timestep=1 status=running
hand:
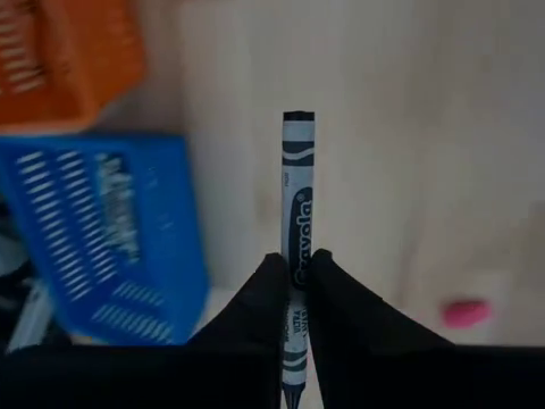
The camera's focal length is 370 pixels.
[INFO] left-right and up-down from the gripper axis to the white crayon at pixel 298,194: right: 0 millimeters, up: 25 millimeters
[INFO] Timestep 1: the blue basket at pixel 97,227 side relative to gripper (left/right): left
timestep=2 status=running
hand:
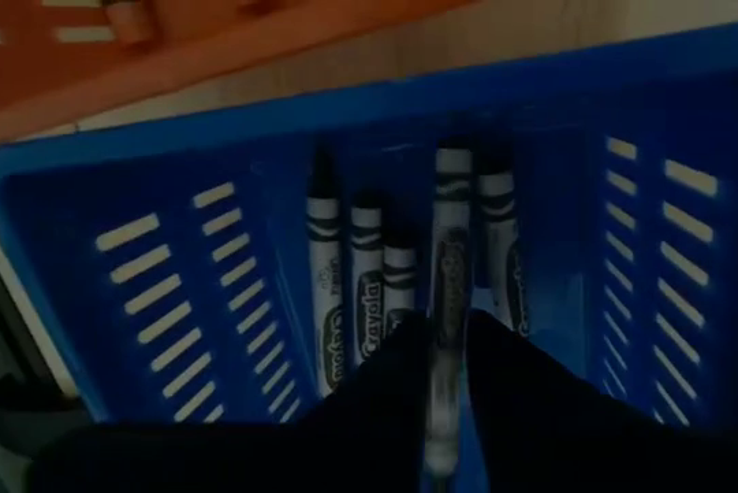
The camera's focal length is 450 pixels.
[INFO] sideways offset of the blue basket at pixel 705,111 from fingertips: right: 29 millimeters
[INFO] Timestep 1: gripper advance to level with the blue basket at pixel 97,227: 167 millimeters
